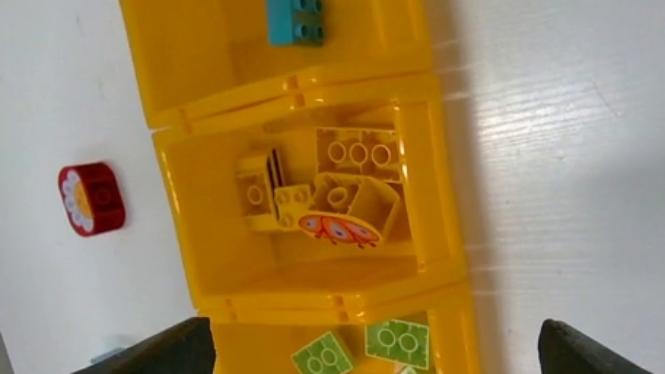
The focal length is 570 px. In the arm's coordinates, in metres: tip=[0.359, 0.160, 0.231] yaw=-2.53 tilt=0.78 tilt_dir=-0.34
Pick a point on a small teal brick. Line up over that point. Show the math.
Small teal brick: pixel (293, 18)
Going straight down, the gripper lands at: (574, 212)
Error right in the picture ≈ -0.165 m
Error up in the picture ≈ 0.110 m
Picture right, in the arm's axes = (cos(yaw), sin(yaw)) = (cos(-2.53), sin(-2.53)) = (-0.819, -0.574)
Picture up, in the arm's axes = (-sin(yaw), cos(yaw)) = (0.574, -0.819)
Move = error right × picture right + error up × picture up = -0.165 × (-0.819, -0.574) + 0.110 × (0.574, -0.819) = (0.198, 0.005) m
Target = tip + move = (0.359, 0.160) + (0.198, 0.005) = (0.557, 0.165) m
Length of the move = √(0.198² + 0.005²) = 0.198 m
Lined up to begin with (within 0.02 m)? 0.198 ≥ 0.02, so no
